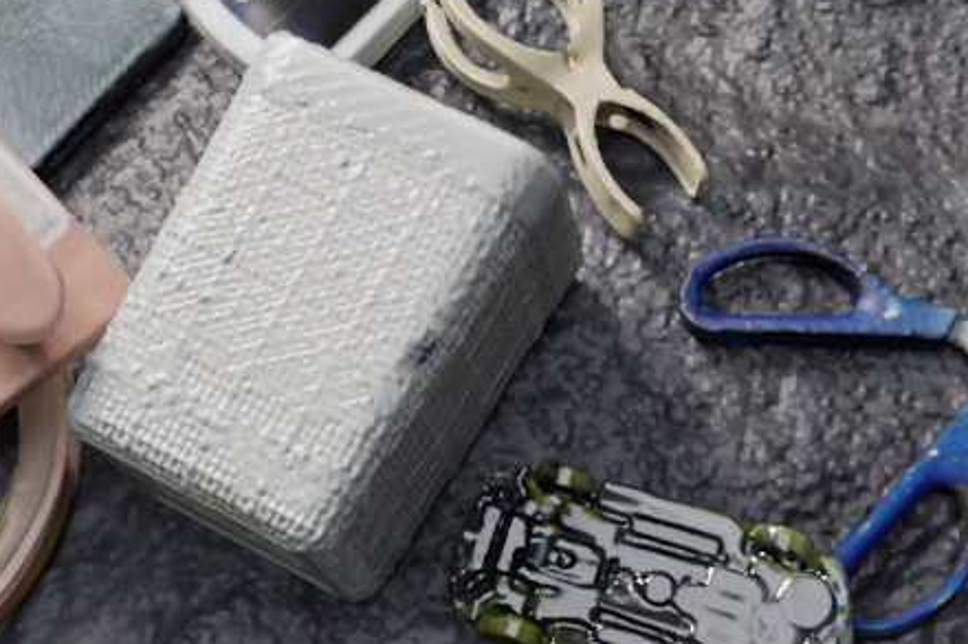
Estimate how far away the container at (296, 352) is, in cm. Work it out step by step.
Edges: (451, 107), (216, 533)
Actual size ≈ 12.9 cm
Size in pixels = √((451 − 216)² + (533 − 107)²) = 487 px
Focal length ≈ 2020 px
Distance from the camera = focal length × actual size ÷ size in pixels = 2020 × 12.9 ÷ 487 = 53.5 cm
